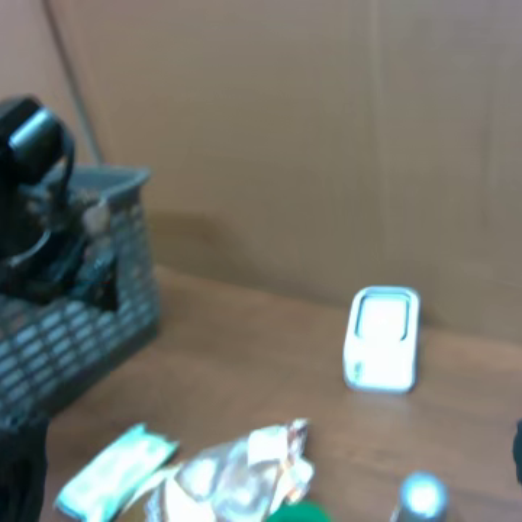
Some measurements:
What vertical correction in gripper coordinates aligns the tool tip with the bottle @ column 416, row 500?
down: 7.9 inches
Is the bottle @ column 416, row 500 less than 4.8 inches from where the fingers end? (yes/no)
no
